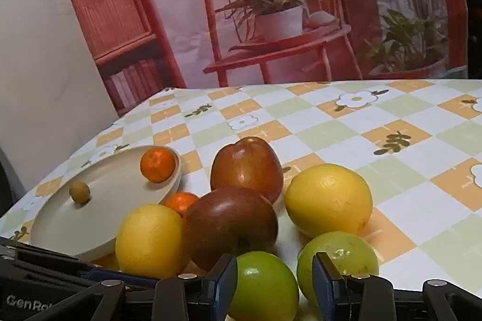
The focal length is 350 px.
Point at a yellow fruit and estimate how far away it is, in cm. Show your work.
Pixel: (328, 197)
Opposite edges: (285, 203), (371, 196)
Size in the image = √((371 − 285)² + (203 − 196)²) = 86 px
Actual size ≈ 5.9 cm
Depth = focal length × actual size ÷ size in the image = 350 × 5.9 ÷ 86 = 24.0 cm
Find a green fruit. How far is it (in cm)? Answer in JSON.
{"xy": [265, 298], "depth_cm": 17.5}
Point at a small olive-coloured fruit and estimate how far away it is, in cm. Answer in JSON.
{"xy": [78, 190], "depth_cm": 37.6}
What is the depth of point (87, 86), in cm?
111.1
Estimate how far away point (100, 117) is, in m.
1.177
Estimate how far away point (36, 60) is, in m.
1.003
